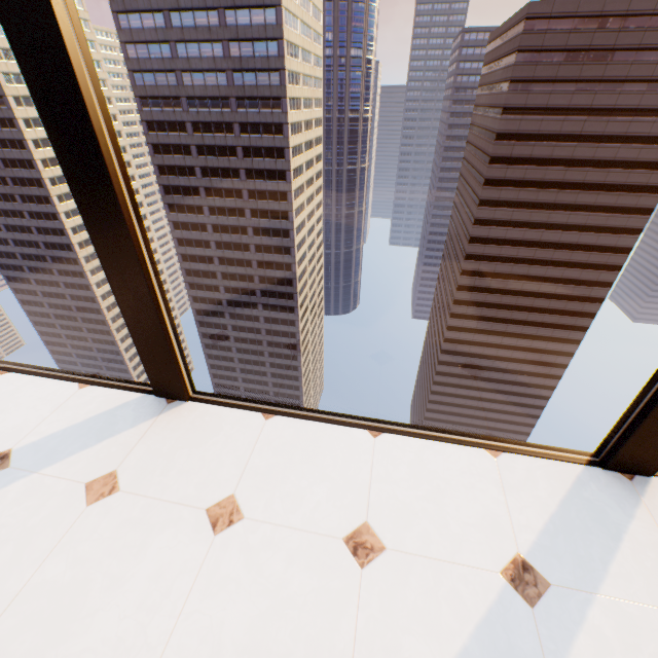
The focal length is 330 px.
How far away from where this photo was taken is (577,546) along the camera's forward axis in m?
1.65

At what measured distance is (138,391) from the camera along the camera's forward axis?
2.49m

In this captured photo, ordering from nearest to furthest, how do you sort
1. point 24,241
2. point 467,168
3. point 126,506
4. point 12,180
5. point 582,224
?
point 126,506, point 582,224, point 467,168, point 12,180, point 24,241

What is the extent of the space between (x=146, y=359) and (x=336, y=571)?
173 cm

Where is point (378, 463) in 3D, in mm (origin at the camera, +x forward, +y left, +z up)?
(2018, -306, -823)

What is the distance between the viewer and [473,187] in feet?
187

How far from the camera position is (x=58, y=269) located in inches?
3145

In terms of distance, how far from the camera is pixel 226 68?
50.3 meters

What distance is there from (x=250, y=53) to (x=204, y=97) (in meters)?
10.1

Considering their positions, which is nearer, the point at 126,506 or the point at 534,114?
the point at 126,506

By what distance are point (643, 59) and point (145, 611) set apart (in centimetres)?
6444

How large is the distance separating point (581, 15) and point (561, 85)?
6668 millimetres

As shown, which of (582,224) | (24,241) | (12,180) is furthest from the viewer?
(24,241)

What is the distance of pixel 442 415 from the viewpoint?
79.6 meters

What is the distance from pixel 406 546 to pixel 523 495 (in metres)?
0.76

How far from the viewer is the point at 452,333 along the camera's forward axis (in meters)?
66.3

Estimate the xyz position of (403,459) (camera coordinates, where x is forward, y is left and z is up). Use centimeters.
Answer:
(204, -46, -81)

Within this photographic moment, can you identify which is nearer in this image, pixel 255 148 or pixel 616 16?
pixel 616 16

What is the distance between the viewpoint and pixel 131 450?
2.08 m

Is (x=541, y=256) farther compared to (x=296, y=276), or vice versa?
(x=296, y=276)

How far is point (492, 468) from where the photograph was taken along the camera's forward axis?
1.99 meters

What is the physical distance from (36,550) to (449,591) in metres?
1.99

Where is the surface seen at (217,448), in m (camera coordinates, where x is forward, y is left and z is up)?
(2.09, 0.71, -0.76)
